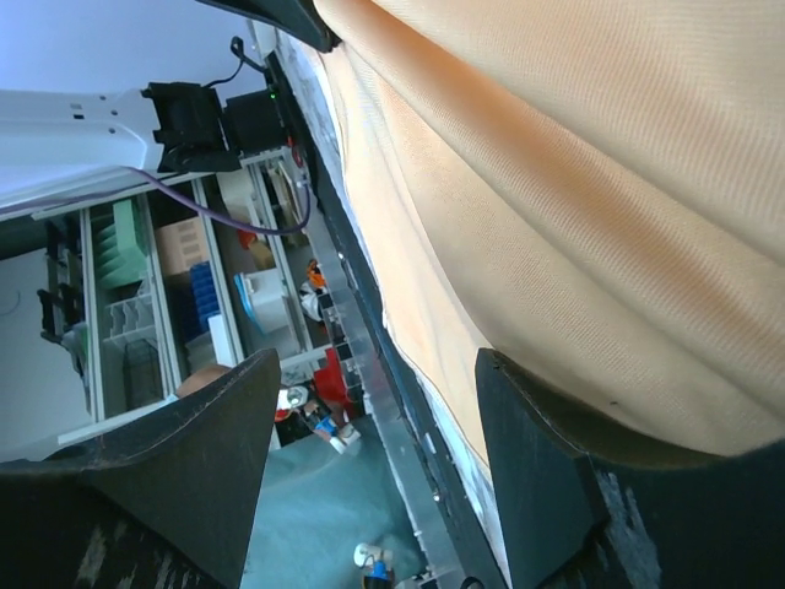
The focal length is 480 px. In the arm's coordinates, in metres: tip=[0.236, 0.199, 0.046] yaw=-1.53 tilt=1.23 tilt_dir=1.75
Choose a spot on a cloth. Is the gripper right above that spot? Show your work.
Cloth: pixel (566, 166)
Where the gripper would land: (483, 324)
Gap right in the image ~ 0.011 m
Gap up in the image ~ 0.077 m
Image right, in the arm's axes = (cos(yaw), sin(yaw)) = (cos(-1.53), sin(-1.53)) = (0.041, -0.999)
Image up, in the arm's axes = (-sin(yaw), cos(yaw)) = (0.999, 0.041)
Move = gap right * image right + gap up * image up = 0.011 * (0.041, -0.999) + 0.077 * (0.999, 0.041) = (0.077, -0.008) m
Target = tip + move = (0.236, 0.199) + (0.077, -0.008) = (0.313, 0.191) m
Distance to move = sqrt(0.077**2 + (-0.008)**2) = 0.077 m
Lined up (within 0.02 m)? 0.077 >= 0.02, so no
